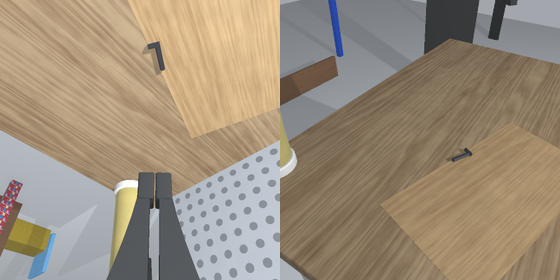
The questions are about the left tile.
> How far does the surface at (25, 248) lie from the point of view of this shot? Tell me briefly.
2442mm or so.
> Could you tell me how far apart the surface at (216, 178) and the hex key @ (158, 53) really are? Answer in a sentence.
It's about 552mm.
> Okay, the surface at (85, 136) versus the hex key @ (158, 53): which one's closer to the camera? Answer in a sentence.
The hex key @ (158, 53) sits closer.
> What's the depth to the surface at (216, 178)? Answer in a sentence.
The camera is 802mm from the surface at (216, 178).
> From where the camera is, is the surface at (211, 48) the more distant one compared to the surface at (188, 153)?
nope
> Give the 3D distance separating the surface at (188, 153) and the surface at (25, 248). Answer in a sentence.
That's roughly 2529mm.
